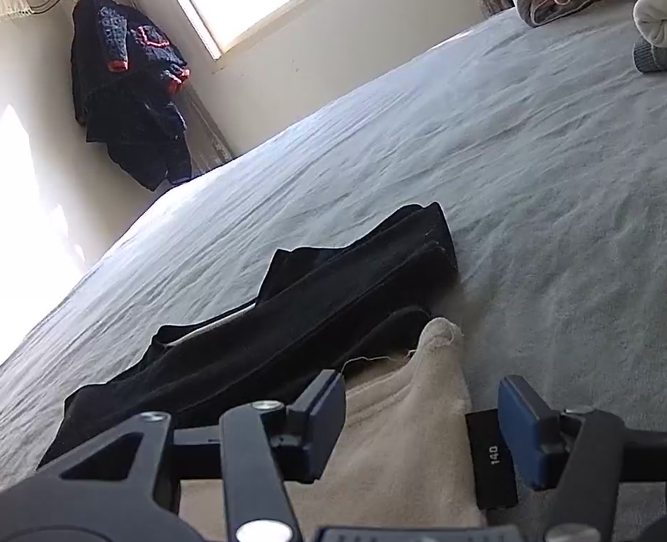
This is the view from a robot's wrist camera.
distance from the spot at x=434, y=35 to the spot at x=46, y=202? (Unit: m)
2.08 meters

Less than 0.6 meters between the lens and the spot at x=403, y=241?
Yes

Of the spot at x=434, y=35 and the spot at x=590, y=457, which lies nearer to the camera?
The spot at x=590, y=457

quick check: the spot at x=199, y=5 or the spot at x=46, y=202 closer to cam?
The spot at x=46, y=202

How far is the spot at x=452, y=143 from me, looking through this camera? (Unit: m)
0.52 meters

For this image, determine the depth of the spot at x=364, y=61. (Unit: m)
2.58 meters

